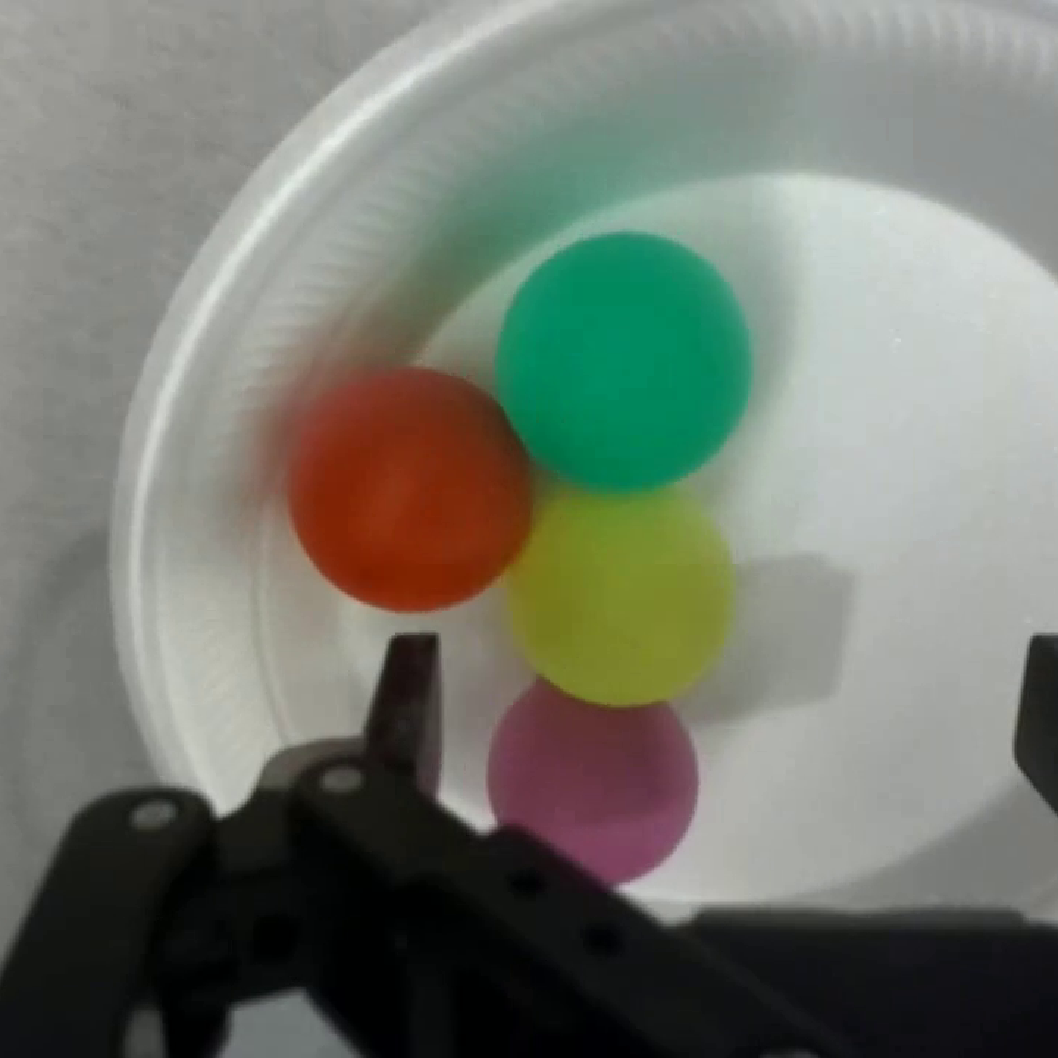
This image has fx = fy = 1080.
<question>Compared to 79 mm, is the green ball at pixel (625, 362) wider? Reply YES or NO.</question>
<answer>NO</answer>
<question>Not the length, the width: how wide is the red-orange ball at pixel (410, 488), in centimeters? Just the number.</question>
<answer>3.6</answer>
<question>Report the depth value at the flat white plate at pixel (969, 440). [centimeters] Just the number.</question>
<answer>19.3</answer>
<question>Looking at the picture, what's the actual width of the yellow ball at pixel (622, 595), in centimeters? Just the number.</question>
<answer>3.7</answer>
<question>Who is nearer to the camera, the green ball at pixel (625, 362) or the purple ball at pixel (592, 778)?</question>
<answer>green ball</answer>
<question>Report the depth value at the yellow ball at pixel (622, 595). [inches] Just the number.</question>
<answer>6.7</answer>
